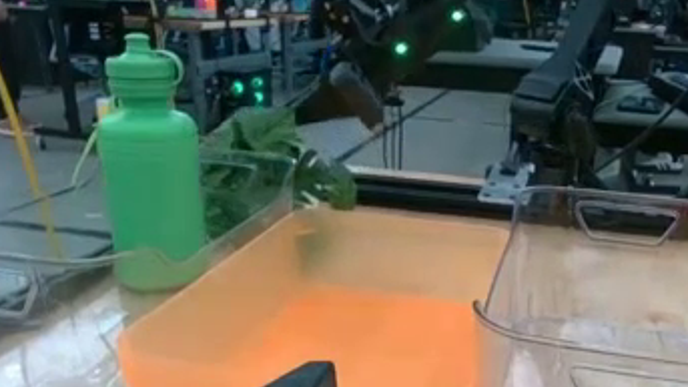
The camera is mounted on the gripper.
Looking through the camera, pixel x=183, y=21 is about 3.42 m away.
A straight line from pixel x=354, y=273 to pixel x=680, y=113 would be 0.79 m long.
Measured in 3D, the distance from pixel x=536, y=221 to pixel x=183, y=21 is 3.18 m.
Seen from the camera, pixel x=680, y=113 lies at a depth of 1.07 m.
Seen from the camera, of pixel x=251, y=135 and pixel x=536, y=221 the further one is pixel x=251, y=135.
